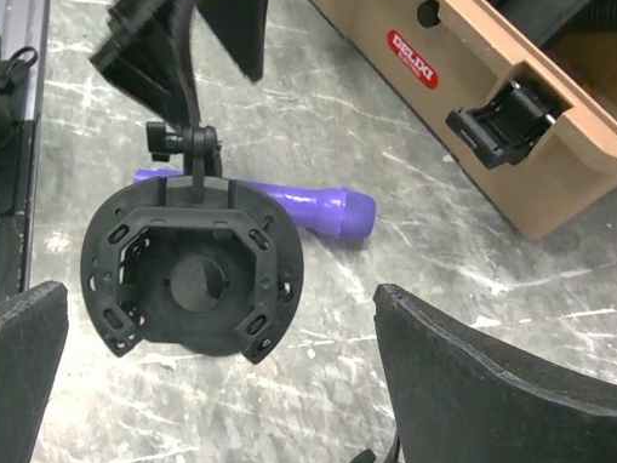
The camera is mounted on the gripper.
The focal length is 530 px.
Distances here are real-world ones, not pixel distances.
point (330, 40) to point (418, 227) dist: 25.7 centimeters.
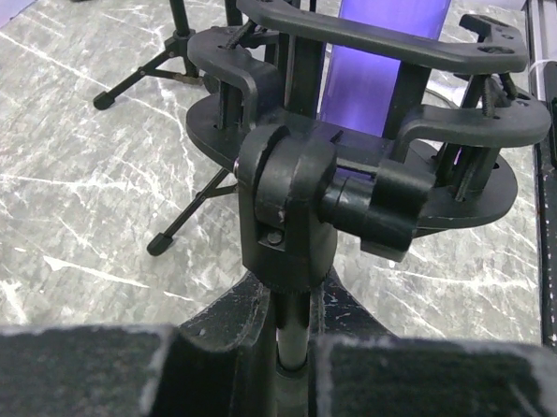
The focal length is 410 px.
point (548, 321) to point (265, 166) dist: 35.7 centimeters.
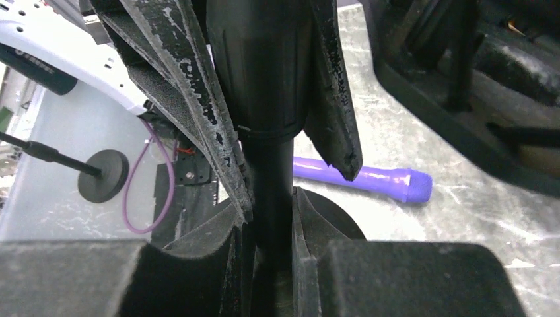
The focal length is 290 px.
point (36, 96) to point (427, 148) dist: 92.4 centimeters.
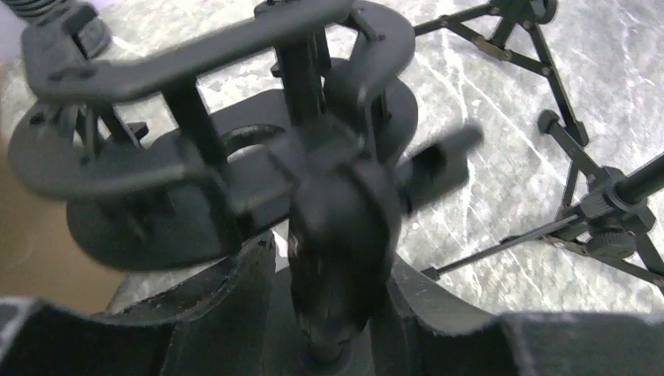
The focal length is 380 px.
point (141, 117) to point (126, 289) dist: 13.7 centimeters.
